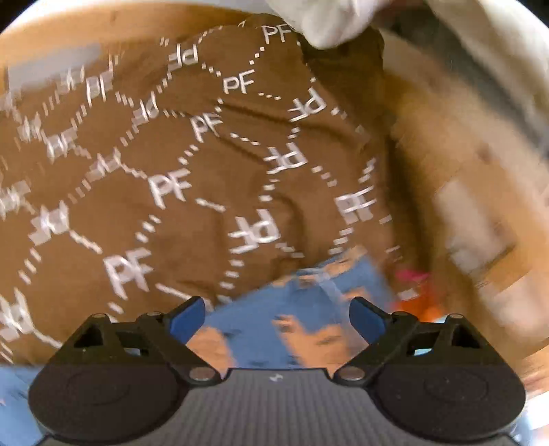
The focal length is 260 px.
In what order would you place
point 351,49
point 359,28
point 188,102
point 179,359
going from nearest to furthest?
point 179,359 → point 359,28 → point 188,102 → point 351,49

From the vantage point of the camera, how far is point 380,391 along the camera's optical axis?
1.88 inches

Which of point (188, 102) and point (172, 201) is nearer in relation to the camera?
point (172, 201)

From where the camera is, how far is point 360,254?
0.640ft

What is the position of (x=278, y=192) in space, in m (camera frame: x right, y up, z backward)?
(0.000, 0.034, -0.190)

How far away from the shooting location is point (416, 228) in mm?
234

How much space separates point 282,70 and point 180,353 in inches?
9.64

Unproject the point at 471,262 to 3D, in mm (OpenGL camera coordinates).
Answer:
(274, -34, -283)

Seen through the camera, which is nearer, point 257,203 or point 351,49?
point 257,203

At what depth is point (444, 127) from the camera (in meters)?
0.29

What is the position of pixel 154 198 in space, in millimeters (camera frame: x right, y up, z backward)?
(-92, 29, -172)

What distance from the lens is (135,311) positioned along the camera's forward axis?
0.15 meters

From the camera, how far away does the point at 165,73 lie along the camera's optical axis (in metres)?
0.20

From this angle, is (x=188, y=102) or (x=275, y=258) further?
(x=188, y=102)

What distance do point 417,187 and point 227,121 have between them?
21.4 centimetres

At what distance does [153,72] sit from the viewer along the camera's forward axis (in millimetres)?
199

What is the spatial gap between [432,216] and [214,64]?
0.913 feet

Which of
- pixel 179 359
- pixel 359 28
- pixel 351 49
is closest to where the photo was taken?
pixel 179 359

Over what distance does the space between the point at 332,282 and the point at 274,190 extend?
0.08m

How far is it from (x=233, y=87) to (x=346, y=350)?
0.838 ft

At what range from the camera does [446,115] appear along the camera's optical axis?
0.28 metres

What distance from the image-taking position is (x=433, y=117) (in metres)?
0.30

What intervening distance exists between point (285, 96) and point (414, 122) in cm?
23.4
